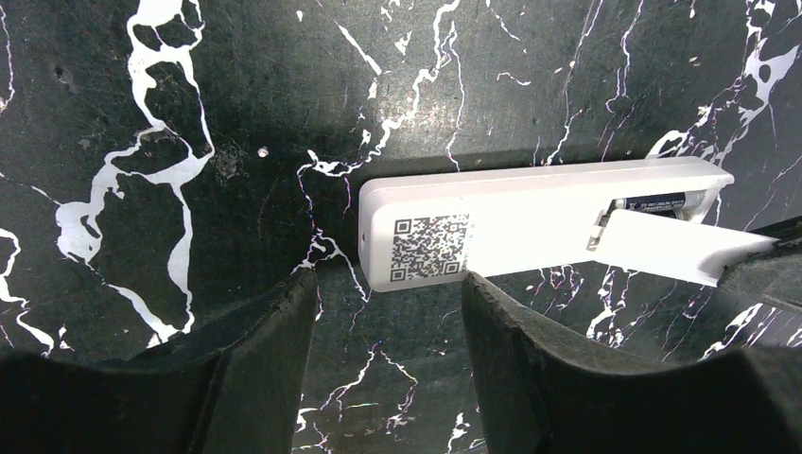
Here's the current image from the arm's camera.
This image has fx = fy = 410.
Quick one: lateral offset from the jaws to the remote near (530,213)? Right 4.8 centimeters
What forward advance puts the fingertips level with the remote near (530,213)? 1.0 centimeters
